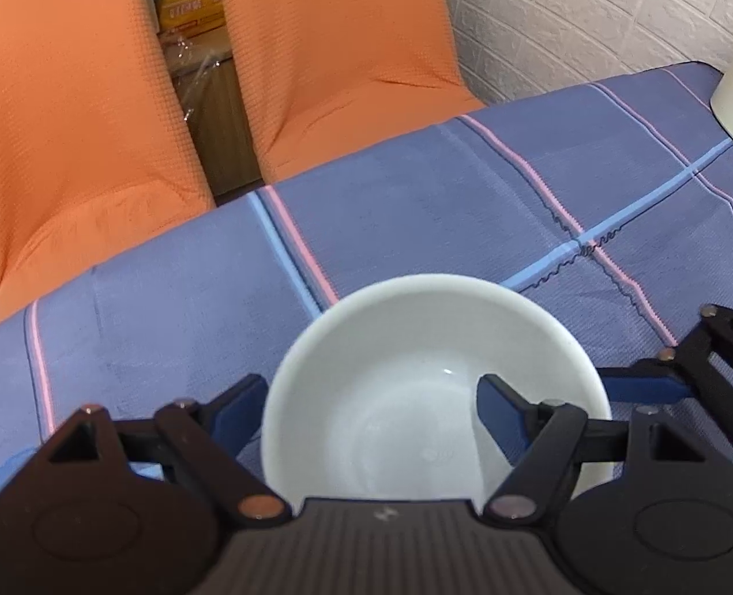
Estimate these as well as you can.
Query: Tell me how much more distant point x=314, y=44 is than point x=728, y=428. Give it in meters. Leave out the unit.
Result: 0.459
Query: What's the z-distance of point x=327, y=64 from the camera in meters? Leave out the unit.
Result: 0.594
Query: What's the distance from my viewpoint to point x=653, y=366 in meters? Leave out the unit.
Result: 0.153
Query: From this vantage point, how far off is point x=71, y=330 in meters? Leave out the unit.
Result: 0.187
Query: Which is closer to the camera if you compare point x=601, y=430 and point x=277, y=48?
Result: point x=601, y=430
